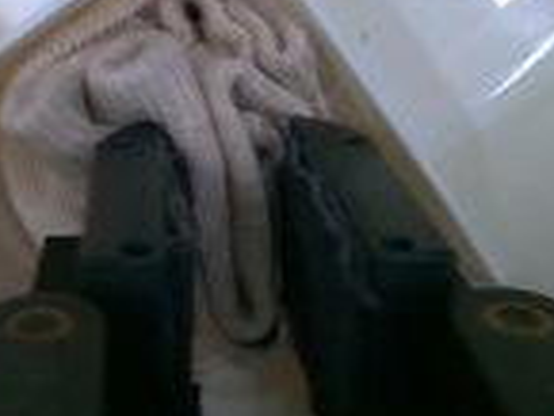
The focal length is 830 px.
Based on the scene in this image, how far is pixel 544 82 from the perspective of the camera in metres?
0.15

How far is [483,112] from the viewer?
15.1 centimetres

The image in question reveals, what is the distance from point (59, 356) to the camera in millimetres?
63

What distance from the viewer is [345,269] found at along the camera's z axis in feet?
0.26

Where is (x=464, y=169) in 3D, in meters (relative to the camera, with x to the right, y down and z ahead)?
(0.032, -0.007, 0.151)

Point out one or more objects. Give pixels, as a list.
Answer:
- rolled beige sock (189, 62)

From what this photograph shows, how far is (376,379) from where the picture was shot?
78 mm

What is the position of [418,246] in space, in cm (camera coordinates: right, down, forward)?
(1.2, 0.3, 7.6)

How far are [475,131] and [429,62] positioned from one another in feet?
0.05

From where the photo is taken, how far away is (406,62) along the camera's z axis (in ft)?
0.48

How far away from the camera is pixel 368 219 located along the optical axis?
80 mm

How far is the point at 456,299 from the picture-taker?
0.07 metres
